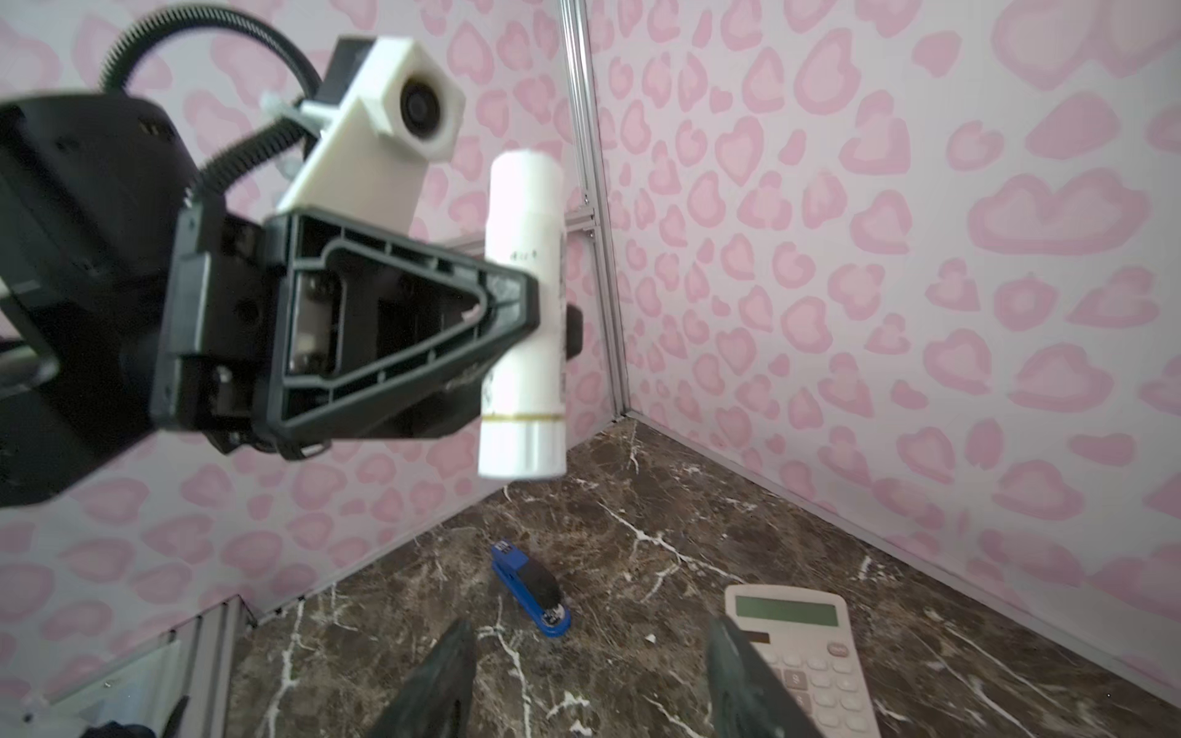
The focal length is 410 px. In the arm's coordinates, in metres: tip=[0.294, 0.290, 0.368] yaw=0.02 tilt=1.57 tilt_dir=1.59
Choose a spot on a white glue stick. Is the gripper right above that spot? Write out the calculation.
White glue stick: pixel (523, 428)
Going straight down, the gripper lands: below the image
Gap right in the image ≈ -0.011 m
Gap up in the image ≈ 0.030 m
Image right, in the arm's axes = (cos(yaw), sin(yaw)) = (cos(0.02), sin(0.02)) = (1.000, 0.020)
Image up, in the arm's axes = (-sin(yaw), cos(yaw)) = (-0.020, 1.000)
Move = gap right × image right + gap up × image up = -0.011 × (1.000, 0.020) + 0.030 × (-0.020, 1.000) = (-0.012, 0.030) m
Target = tip + move = (0.294, 0.290) + (-0.012, 0.030) = (0.282, 0.320) m
Distance to move = √((-0.012)² + 0.030²) = 0.032 m
Lined up (within 0.02 m)? 0.032 ≥ 0.02, so no
